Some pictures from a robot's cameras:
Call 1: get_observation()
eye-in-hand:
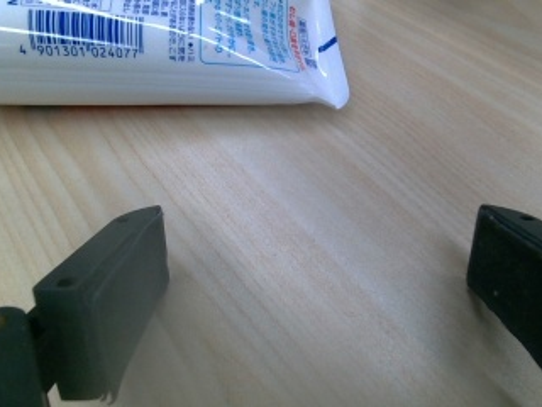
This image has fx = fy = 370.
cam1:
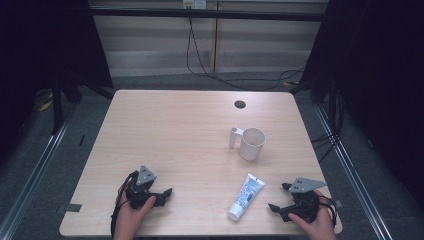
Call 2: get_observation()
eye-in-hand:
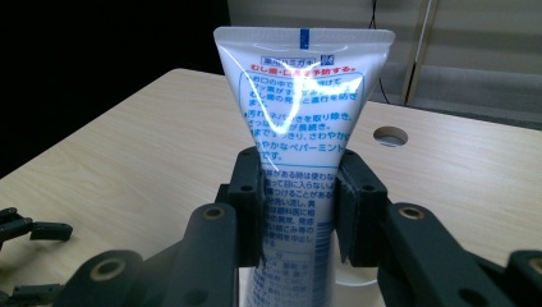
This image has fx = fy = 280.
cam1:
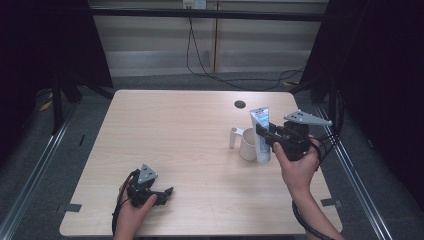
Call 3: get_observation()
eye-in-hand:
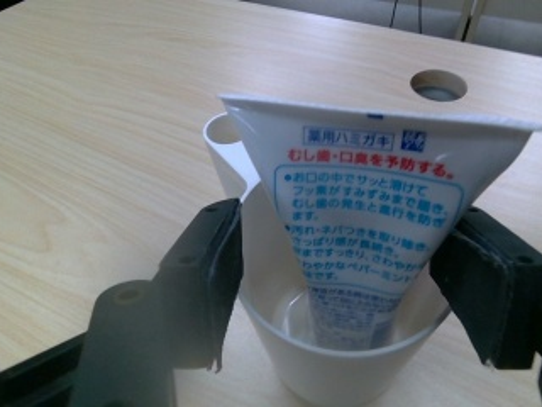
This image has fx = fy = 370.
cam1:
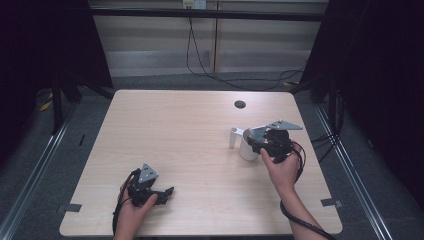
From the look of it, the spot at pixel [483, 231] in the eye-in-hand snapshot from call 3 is 7 cm from the camera.
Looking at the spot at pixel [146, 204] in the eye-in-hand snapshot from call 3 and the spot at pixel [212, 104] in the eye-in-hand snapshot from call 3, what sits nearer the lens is the spot at pixel [146, 204] in the eye-in-hand snapshot from call 3.
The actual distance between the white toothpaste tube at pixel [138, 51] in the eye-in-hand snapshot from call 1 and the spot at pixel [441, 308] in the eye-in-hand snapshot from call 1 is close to 12 cm.
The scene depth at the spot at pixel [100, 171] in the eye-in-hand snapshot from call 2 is 45 cm.
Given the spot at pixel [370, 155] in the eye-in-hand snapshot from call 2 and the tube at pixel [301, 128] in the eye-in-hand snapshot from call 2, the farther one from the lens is the spot at pixel [370, 155] in the eye-in-hand snapshot from call 2.
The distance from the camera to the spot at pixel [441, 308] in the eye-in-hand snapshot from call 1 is 10 cm.
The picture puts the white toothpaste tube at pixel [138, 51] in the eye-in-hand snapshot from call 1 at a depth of 12 cm.
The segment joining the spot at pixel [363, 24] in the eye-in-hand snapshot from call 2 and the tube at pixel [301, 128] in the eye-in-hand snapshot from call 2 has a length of 146 cm.
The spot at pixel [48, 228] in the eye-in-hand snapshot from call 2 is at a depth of 34 cm.
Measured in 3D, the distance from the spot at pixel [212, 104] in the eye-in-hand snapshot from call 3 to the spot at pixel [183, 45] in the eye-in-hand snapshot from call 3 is 12 cm.
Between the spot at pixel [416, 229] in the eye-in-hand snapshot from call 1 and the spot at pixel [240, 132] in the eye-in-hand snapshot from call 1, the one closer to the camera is the spot at pixel [416, 229] in the eye-in-hand snapshot from call 1.
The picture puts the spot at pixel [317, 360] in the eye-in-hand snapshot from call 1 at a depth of 9 cm.
